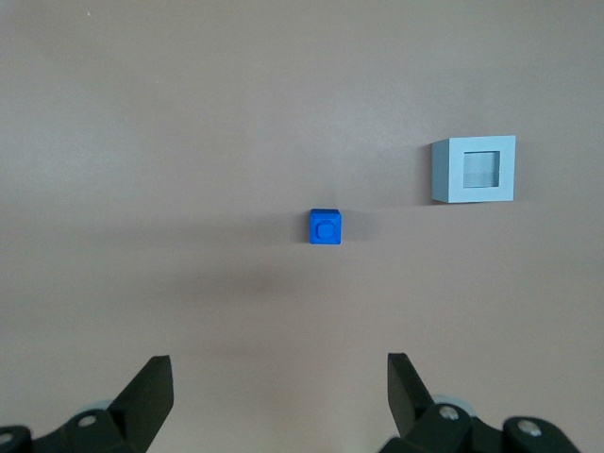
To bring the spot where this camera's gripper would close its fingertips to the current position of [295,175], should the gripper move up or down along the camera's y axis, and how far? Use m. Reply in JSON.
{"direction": "up", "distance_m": 0.138}

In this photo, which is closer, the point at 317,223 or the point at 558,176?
the point at 317,223

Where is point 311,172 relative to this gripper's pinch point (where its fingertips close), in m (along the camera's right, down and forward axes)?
(0.019, -0.142, 0.436)

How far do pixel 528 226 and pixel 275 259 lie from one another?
418mm

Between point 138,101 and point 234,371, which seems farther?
point 234,371

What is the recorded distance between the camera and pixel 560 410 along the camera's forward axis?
633 millimetres

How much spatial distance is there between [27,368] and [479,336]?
81.1cm

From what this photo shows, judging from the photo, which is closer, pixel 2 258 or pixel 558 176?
pixel 558 176

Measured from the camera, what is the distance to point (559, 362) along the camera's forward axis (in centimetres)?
62.0

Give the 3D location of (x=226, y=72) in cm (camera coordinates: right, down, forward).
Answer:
(-12.5, -24.5, 57.2)

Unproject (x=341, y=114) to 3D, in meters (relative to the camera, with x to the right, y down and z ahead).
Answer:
(0.055, -0.178, 0.575)

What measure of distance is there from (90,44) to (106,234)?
30.6 cm

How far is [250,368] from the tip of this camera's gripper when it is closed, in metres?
0.533

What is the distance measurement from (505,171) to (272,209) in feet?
1.150

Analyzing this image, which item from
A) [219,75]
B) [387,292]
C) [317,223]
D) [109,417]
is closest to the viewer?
[109,417]

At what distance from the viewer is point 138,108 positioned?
585mm

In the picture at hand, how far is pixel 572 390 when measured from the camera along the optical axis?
2.055 feet

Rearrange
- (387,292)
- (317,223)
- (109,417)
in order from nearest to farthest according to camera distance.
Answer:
(109,417)
(317,223)
(387,292)

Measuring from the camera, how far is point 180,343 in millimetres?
640

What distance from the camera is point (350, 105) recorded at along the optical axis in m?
0.573

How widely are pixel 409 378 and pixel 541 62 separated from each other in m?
0.624

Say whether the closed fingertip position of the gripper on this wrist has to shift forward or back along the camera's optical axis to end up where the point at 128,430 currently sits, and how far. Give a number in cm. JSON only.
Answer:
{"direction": "back", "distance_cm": 4.5}

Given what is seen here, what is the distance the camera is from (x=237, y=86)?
1.884ft

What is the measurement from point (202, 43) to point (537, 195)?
23.07 inches

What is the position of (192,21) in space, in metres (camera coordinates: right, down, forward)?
(-0.177, -0.321, 0.562)

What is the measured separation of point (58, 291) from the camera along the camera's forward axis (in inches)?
25.00

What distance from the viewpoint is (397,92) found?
0.568 m
